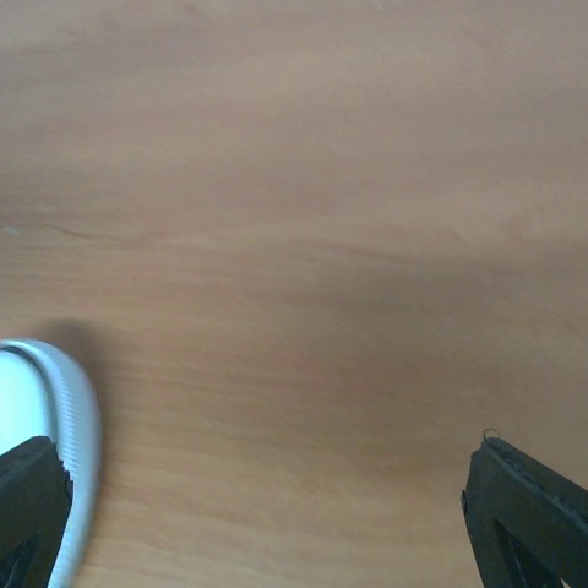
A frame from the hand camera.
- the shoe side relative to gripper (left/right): left
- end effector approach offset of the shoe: 9.2 cm
